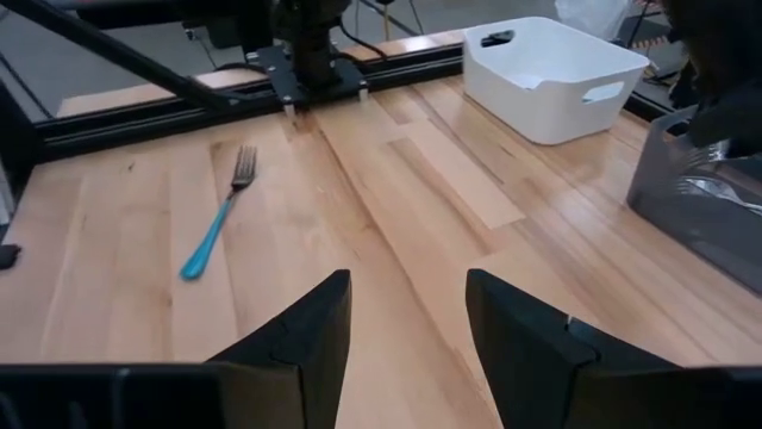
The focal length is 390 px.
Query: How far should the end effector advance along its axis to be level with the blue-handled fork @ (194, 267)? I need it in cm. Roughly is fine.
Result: 20
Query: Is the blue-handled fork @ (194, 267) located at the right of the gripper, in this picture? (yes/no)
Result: No.
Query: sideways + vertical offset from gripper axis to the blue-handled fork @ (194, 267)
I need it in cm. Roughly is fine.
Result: left: 17, down: 10
